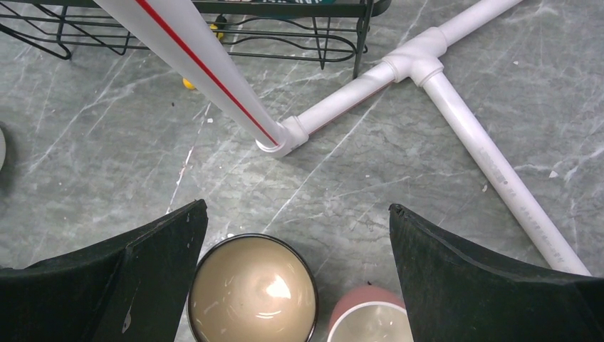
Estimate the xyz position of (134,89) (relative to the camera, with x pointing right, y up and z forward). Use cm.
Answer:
(-22.3, 10.4, 39.7)

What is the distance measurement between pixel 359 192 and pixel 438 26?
0.680 feet

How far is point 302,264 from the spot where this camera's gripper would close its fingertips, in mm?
148

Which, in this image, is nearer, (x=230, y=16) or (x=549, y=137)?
(x=549, y=137)

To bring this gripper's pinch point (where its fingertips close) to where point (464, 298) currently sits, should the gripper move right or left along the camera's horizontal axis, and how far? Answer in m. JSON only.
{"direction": "right", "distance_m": 0.044}

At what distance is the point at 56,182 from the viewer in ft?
1.276

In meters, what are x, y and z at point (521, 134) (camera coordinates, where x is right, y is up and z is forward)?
(0.241, 0.040, 0.345)

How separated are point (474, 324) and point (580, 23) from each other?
45.0 cm

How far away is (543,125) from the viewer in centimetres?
34.4

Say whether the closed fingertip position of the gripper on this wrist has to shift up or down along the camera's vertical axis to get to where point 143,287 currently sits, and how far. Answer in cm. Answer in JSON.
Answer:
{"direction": "down", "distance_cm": 1.7}

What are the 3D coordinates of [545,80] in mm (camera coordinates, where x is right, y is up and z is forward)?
(274, 103, 351)

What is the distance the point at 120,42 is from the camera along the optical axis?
40.9 cm

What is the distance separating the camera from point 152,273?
9.9 cm

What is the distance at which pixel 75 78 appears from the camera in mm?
408

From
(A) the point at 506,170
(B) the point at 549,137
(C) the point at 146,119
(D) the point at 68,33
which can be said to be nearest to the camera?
(A) the point at 506,170

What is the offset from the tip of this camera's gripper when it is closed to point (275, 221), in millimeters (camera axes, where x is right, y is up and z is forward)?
(-31, -41, 207)

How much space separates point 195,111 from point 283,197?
0.155 m

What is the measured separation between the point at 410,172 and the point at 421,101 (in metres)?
0.085

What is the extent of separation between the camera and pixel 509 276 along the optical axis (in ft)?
0.202

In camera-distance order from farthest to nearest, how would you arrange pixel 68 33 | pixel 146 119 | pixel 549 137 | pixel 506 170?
pixel 68 33
pixel 146 119
pixel 549 137
pixel 506 170

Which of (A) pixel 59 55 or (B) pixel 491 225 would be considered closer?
(B) pixel 491 225

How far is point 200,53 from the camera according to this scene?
130 mm

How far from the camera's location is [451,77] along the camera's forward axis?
361mm

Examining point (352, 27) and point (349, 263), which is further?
point (352, 27)

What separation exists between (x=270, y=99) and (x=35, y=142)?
31.6 centimetres

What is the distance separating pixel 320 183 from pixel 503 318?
29.8 cm

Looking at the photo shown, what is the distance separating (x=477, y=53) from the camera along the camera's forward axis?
1.191 ft
